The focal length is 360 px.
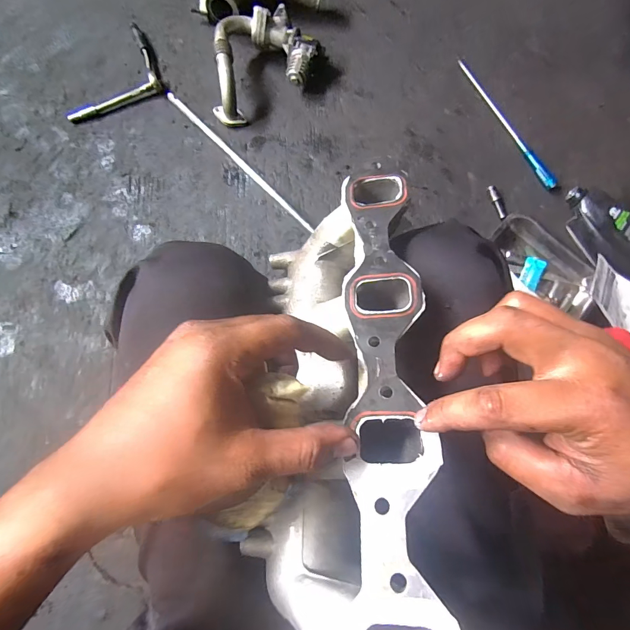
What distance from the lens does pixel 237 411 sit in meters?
0.192

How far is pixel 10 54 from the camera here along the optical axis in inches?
36.34

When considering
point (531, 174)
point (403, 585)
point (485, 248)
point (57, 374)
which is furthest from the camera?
point (531, 174)

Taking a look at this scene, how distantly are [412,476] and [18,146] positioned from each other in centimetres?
109.0

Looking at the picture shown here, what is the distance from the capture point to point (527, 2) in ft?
3.192

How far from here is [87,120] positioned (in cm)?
87.6

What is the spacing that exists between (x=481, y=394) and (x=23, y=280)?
0.930 meters

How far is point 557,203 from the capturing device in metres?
0.811

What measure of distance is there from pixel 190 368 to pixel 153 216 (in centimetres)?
73.7

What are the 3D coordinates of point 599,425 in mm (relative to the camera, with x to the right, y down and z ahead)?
(133, 52, 163)

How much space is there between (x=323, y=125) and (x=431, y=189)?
294 millimetres

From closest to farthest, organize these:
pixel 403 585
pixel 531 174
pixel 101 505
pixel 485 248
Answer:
pixel 101 505, pixel 403 585, pixel 485 248, pixel 531 174

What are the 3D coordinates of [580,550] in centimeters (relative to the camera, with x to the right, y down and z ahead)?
(51.0, 45.2, 66.6)

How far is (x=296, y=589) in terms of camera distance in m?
0.237

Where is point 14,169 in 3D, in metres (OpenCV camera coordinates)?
(-0.676, -0.327, 0.850)

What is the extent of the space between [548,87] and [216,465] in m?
1.071

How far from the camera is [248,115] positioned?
864 mm

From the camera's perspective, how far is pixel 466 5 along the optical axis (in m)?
0.971

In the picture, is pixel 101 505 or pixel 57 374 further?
pixel 57 374

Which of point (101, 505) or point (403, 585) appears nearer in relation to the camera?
point (101, 505)

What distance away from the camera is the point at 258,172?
835 millimetres

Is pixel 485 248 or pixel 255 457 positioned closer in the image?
pixel 255 457

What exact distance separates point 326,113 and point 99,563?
1.035 meters
